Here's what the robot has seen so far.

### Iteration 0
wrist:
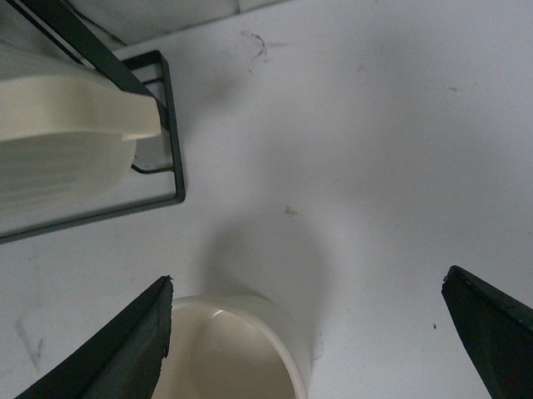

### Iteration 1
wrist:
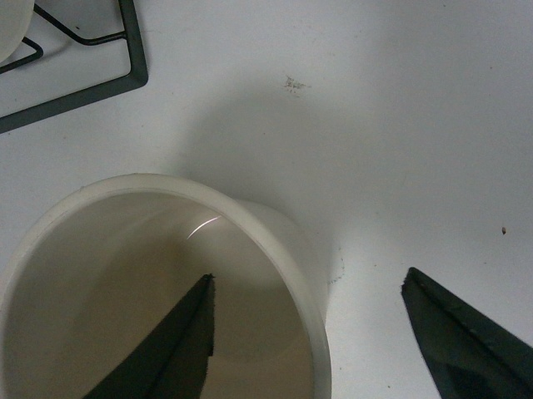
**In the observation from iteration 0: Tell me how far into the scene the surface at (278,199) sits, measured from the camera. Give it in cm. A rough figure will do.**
24 centimeters.

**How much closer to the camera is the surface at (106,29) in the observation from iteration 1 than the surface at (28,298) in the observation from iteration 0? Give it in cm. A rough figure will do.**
8 centimeters.

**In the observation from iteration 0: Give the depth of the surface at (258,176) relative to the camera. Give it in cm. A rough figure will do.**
25 centimeters.

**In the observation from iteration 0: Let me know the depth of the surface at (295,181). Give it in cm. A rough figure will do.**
24 centimeters.

